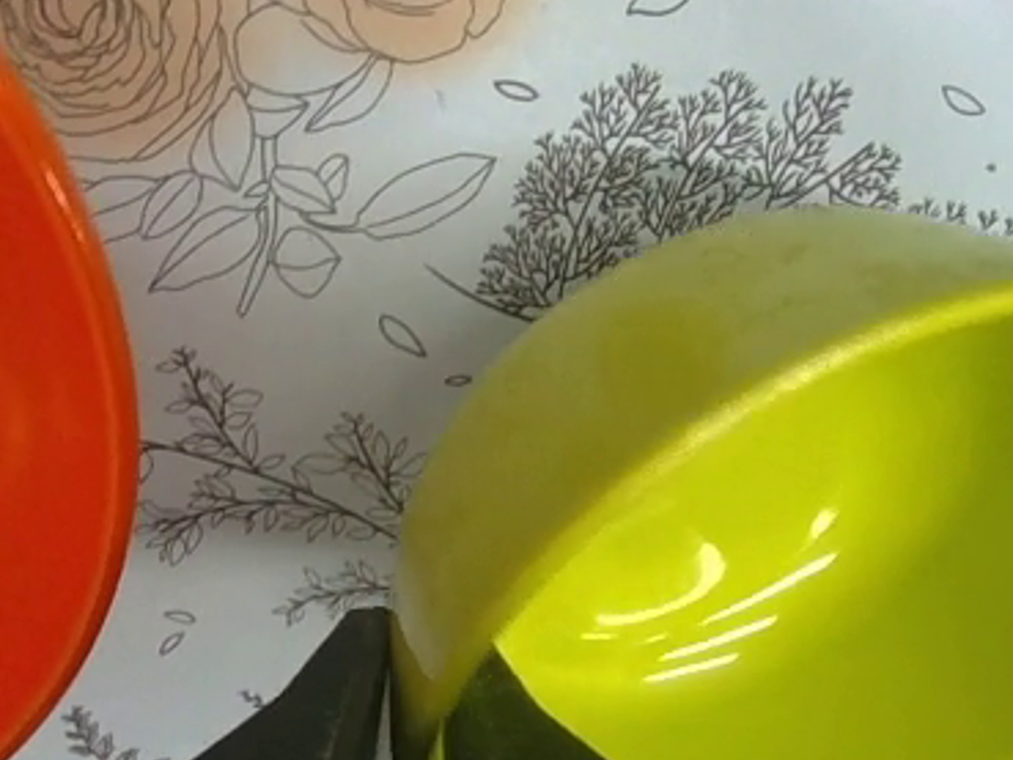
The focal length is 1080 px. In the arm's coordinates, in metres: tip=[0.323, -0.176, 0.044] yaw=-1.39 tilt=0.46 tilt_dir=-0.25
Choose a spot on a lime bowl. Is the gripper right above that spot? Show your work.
Lime bowl: pixel (830, 528)
Spot straight below the gripper: (380, 544)
Error right in the picture ≈ 0.072 m
Error up in the picture ≈ 0.002 m
Picture right, in the arm's axes = (cos(yaw), sin(yaw)) = (cos(-1.39), sin(-1.39)) = (0.180, -0.984)
Picture up, in the arm's axes = (-sin(yaw), cos(yaw)) = (0.984, 0.180)
Move = error right × picture right + error up × picture up = 0.072 × (0.180, -0.984) + 0.002 × (0.984, 0.180) = (0.015, -0.070) m
Target = tip + move = (0.323, -0.176) + (0.015, -0.070) = (0.338, -0.246) m
Length of the move = √(0.015² + (-0.070)²) = 0.072 m
Lined up (within 0.02 m)? 0.072 ≥ 0.02, so no
